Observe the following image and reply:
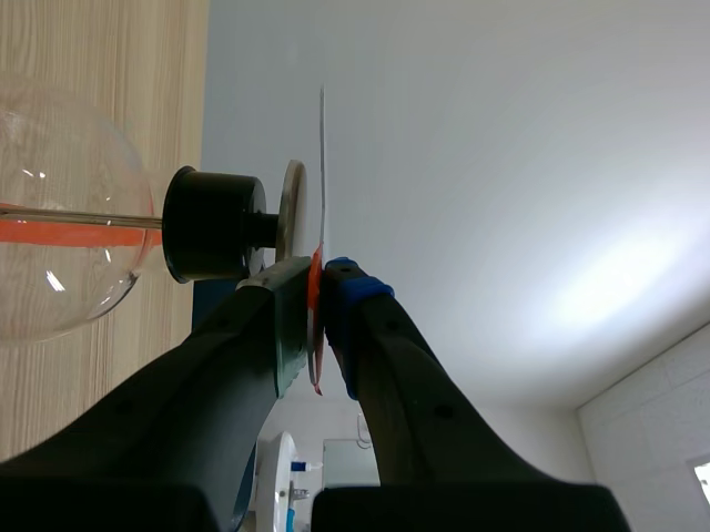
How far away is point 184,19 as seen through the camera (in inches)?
17.38

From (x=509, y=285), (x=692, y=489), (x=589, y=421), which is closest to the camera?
(x=509, y=285)

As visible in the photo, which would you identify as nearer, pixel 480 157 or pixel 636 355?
pixel 480 157

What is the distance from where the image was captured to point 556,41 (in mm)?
925

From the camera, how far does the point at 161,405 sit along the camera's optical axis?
64mm

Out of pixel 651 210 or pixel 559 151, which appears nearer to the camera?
pixel 559 151

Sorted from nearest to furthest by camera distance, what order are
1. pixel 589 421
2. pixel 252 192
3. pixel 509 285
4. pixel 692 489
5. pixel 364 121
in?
pixel 252 192, pixel 364 121, pixel 509 285, pixel 692 489, pixel 589 421

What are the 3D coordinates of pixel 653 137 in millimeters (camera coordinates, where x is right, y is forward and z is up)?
(761, 1117, 327)

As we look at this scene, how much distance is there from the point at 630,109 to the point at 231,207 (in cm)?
121.0

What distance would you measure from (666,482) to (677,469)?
105 millimetres

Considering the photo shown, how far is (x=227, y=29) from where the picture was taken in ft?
2.91

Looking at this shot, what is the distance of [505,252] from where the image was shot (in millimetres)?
1503

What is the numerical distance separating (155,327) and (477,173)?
1.02m

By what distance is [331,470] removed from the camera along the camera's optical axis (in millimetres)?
2630

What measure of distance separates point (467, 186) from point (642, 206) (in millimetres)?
559

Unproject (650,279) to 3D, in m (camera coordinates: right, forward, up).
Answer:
(1.086, 1.615, -0.062)

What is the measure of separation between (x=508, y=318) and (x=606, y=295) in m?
0.39

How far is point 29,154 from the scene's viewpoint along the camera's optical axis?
0.23 meters

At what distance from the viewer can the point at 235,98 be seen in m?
1.02

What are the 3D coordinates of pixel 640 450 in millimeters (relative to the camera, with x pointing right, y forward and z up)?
(1417, 2177, -951)

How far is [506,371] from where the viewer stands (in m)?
2.31

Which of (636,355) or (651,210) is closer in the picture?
(651,210)

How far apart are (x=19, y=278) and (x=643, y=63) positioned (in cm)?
118.8
